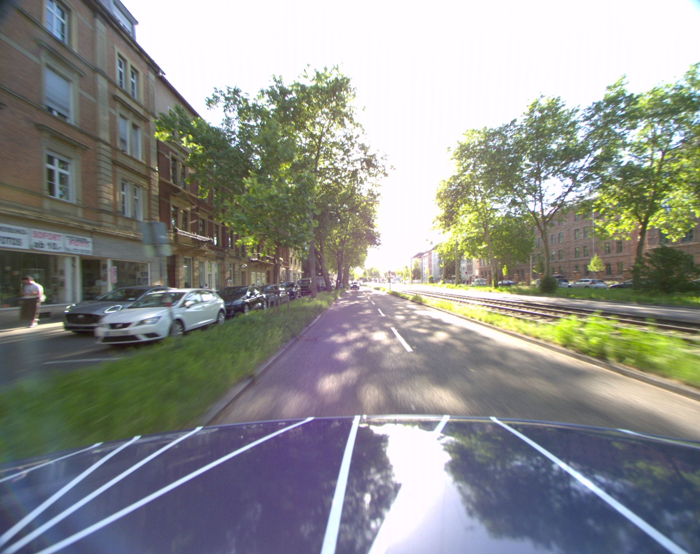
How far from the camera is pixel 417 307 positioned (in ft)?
53.2

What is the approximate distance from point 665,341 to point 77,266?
79.1 feet

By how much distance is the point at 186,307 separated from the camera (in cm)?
762

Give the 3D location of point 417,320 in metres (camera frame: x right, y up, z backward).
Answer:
(2.96, -1.88, -11.27)

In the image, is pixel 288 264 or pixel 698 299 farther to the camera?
pixel 288 264

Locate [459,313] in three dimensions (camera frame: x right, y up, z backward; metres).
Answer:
(4.65, -1.57, -10.97)

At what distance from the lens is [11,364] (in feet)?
20.4

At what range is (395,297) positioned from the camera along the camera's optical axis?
25818 mm

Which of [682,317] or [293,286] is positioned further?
[293,286]

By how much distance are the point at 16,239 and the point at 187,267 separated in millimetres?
11287

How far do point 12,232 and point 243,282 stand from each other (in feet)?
72.3

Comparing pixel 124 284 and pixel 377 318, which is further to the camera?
pixel 124 284

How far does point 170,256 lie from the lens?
19366 mm

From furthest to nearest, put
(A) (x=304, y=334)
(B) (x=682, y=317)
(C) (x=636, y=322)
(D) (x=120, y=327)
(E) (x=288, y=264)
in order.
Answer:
(E) (x=288, y=264)
(B) (x=682, y=317)
(C) (x=636, y=322)
(A) (x=304, y=334)
(D) (x=120, y=327)

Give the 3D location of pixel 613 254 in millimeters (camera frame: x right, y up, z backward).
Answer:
(46578, 3962, -45180)

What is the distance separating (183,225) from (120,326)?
17336 mm

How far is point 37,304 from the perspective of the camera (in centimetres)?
991

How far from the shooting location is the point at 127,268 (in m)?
17.6

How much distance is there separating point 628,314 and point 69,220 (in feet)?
86.9

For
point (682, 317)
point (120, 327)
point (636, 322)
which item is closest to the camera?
point (120, 327)

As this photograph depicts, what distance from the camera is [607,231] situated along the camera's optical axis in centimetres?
2446

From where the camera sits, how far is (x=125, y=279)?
1757 cm

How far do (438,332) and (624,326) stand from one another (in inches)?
255
